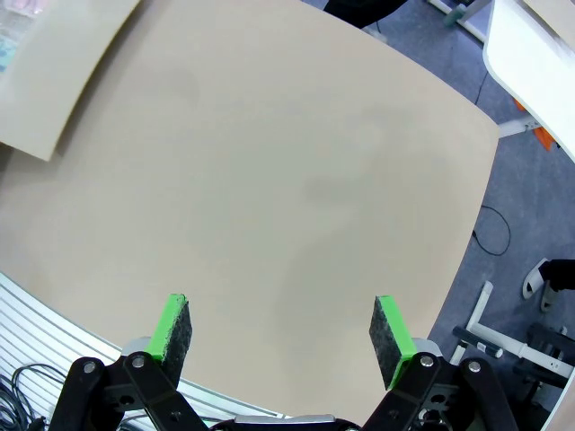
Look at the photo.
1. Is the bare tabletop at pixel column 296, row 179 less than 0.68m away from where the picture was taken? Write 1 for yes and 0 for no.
1
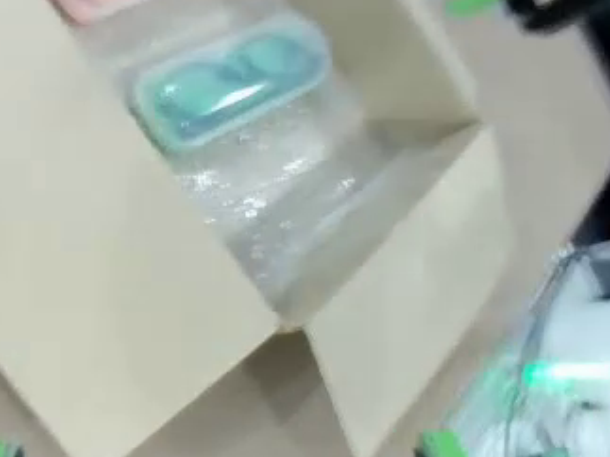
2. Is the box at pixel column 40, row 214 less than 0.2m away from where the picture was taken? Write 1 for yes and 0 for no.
0
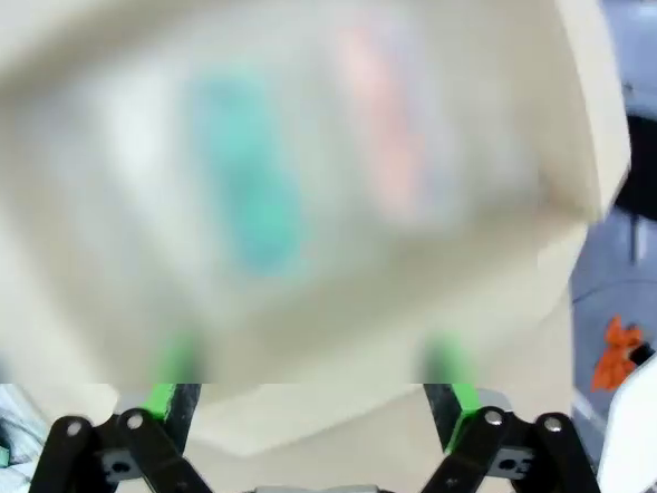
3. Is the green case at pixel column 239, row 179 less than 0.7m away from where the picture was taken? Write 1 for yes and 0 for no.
1
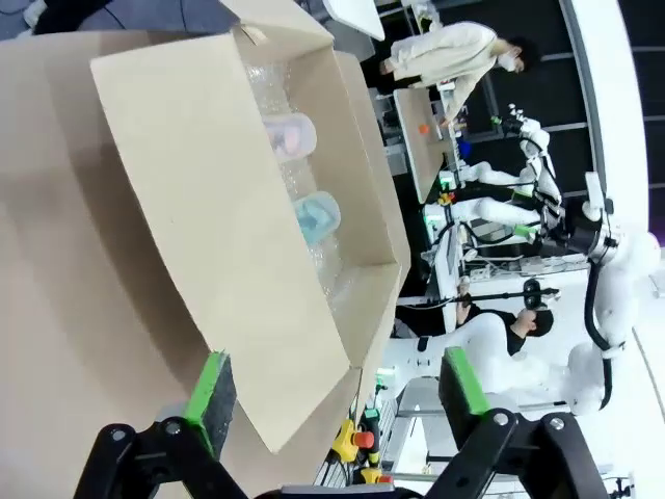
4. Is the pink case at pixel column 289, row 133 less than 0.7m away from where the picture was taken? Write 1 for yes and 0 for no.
1
